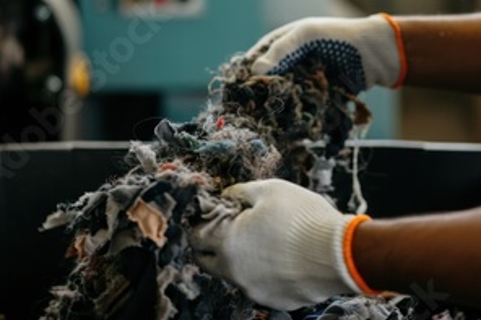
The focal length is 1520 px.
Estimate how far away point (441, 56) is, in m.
2.01
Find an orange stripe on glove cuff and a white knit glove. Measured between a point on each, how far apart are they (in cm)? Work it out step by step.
Orange stripe on glove cuff: pixel (350, 255), depth ≈ 151.5 cm
White knit glove: pixel (278, 246), depth ≈ 152.1 cm
Gap in the image plane ≈ 7.2 cm
Depth gap = 152.1 − 151.5 = 0.6 cm
Total distance = √(gap in the image plane² + depth gap²) = √(7.2² + 0.6²) = 7.2 cm
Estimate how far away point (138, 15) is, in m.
3.36
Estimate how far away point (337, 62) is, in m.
1.96
